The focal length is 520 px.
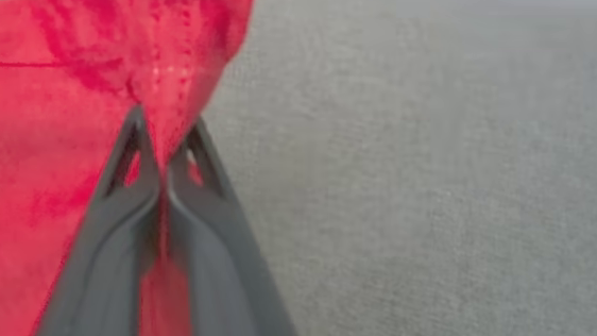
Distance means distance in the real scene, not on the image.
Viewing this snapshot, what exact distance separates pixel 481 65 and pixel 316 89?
0.105m

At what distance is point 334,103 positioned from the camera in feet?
1.037

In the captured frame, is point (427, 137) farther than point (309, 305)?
Yes

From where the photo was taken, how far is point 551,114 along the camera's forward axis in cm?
33.8

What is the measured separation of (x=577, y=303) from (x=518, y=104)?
0.363ft

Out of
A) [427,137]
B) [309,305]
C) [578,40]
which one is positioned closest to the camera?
[309,305]

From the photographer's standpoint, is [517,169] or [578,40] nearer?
[517,169]

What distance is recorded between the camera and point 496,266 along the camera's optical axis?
0.948ft

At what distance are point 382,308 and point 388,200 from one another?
55 millimetres

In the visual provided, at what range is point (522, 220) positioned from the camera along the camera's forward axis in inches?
11.90

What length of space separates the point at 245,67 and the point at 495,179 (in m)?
0.147

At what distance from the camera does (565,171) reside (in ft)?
1.053

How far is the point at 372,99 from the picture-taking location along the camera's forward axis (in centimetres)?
32.2

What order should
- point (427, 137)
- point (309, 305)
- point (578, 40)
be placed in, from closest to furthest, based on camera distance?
point (309, 305)
point (427, 137)
point (578, 40)

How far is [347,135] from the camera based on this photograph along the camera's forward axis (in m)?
0.307

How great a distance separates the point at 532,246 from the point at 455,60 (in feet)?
0.382

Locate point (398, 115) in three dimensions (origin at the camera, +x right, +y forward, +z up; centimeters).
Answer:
(5.5, 31.9, 3.1)

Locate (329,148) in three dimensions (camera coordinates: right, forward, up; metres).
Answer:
(0.016, 0.301, 0.012)

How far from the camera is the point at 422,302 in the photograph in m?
0.274

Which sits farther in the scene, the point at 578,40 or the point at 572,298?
the point at 578,40

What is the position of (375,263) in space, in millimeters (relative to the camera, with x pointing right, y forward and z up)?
(35, 278, -44)

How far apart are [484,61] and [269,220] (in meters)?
0.175

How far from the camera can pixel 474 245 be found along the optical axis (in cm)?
29.1
